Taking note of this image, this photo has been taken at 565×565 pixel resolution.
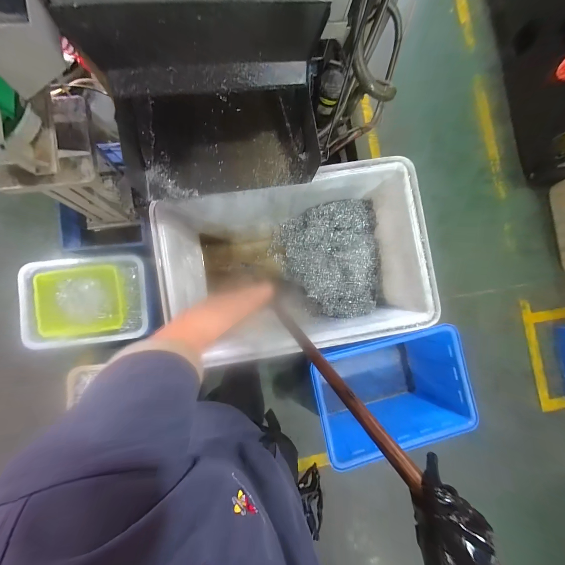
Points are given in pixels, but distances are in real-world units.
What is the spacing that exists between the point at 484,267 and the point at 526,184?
0.548 metres

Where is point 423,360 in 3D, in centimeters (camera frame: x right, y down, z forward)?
(72.4, 40.0, 130.7)

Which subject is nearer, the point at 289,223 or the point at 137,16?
the point at 137,16

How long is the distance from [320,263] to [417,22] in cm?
214.3

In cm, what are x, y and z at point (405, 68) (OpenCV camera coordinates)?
(97.7, -170.2, 202.2)

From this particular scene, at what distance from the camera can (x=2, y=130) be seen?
1.953 feet

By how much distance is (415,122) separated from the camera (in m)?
1.997

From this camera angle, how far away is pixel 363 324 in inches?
42.86

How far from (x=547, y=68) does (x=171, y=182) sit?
1925 mm

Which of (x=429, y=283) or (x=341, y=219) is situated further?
(x=341, y=219)

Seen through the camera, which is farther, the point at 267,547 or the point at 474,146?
the point at 474,146

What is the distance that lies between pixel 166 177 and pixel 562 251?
2198mm

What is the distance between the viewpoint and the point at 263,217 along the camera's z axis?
126.9 cm

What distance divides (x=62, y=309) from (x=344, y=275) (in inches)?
47.13

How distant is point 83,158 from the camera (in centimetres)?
82.7

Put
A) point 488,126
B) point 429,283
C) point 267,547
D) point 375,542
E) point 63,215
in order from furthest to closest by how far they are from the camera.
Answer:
1. point 488,126
2. point 375,542
3. point 63,215
4. point 429,283
5. point 267,547

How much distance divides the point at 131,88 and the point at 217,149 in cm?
28.6

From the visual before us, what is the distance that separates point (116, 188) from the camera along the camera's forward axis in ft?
3.987

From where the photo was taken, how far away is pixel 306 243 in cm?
123.8

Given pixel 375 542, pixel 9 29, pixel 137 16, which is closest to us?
pixel 9 29

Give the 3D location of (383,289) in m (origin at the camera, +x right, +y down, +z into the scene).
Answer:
(0.503, 0.035, 1.268)

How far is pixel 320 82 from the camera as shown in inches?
37.40

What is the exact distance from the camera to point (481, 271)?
157.0cm
